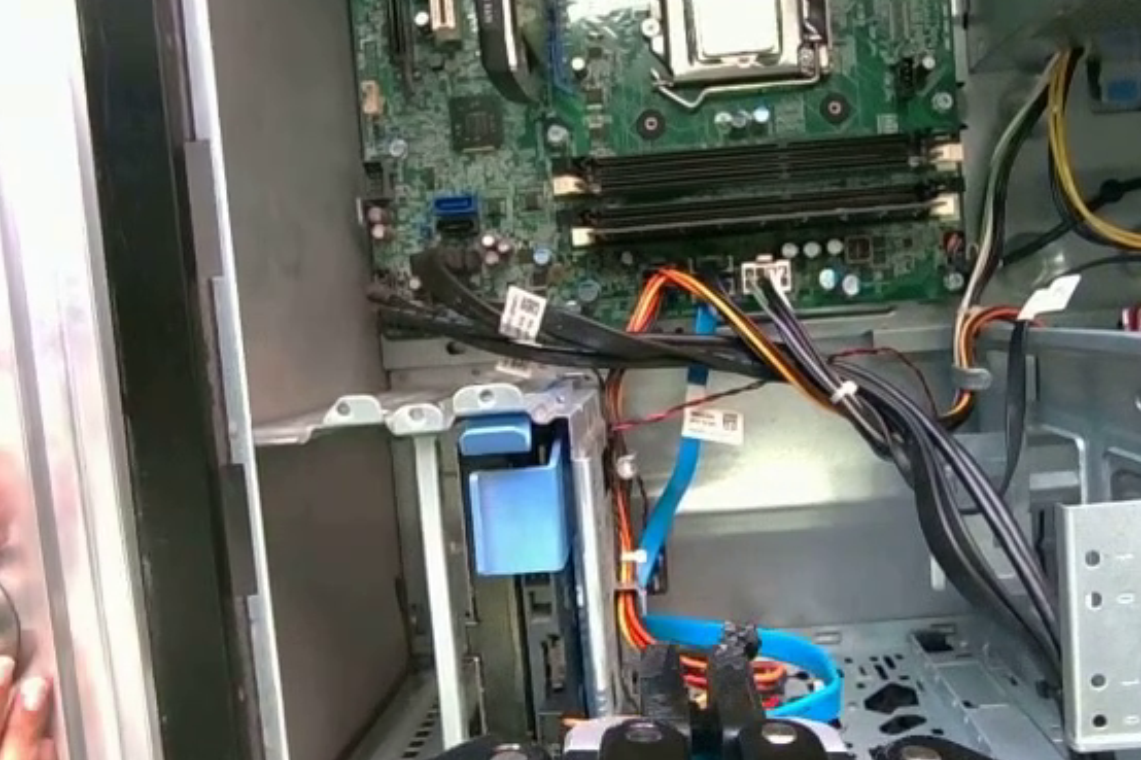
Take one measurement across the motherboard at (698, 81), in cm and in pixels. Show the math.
Physical size ≈ 24.3 cm
Opposite edges: (360, 90), (957, 75)
Size in pixels = √((957 - 360)² + (90 - 75)²) = 597 px
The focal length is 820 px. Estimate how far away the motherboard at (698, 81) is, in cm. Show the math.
Distance from the camera = focal length · physical size / size in pixels = 820 · 24.3 / 597 = 33.4 cm
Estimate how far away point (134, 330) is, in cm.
18.4
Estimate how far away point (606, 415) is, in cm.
28.1
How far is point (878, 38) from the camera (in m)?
0.33
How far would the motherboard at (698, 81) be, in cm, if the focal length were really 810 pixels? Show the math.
Distance from the camera = focal length · physical size / size in pixels = 810 · 24.3 / 597 = 33.0 cm
